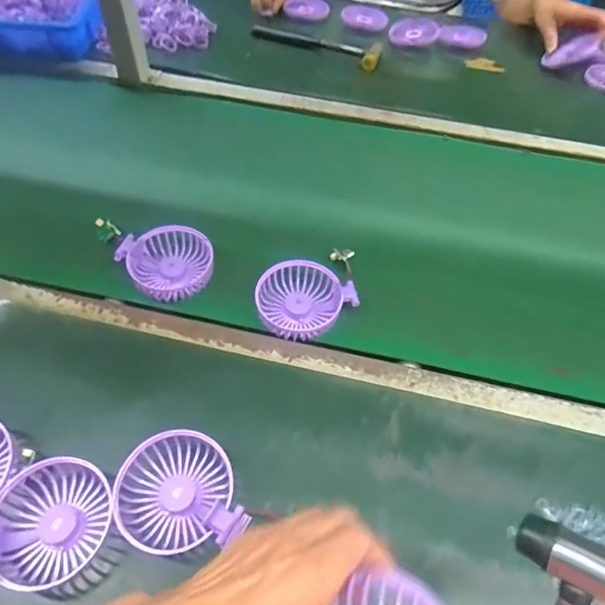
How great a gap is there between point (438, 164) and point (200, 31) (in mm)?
466

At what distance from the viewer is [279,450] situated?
418 millimetres

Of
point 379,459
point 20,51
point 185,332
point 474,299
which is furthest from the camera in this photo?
point 20,51

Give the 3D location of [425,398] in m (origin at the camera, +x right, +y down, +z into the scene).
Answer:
(0.118, 0.091, 0.454)

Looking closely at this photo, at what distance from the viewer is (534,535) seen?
23.8 cm

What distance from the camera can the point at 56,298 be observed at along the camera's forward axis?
50.0 cm

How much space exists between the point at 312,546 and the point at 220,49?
2.445 metres

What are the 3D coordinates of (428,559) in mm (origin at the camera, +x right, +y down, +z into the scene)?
(99, 201, 374)

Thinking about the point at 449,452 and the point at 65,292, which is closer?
the point at 449,452

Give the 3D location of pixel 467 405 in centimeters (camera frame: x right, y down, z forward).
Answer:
(15.7, 9.8, 45.1)

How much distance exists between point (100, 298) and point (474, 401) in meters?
0.394

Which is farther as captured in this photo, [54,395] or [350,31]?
[350,31]

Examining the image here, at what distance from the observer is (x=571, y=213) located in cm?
74.4

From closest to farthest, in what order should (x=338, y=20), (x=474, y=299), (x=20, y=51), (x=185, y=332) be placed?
(x=185, y=332)
(x=474, y=299)
(x=20, y=51)
(x=338, y=20)

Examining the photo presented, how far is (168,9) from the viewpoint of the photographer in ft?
2.667

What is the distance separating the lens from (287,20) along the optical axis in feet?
2.872

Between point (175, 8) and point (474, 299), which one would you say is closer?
point (474, 299)

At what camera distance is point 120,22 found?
26.45 inches

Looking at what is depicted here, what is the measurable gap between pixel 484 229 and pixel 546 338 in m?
0.325

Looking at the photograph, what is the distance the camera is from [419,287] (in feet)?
1.989

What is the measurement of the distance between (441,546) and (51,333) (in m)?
0.398

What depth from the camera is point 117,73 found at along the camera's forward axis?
2.433 feet

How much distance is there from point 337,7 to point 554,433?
2.687 ft
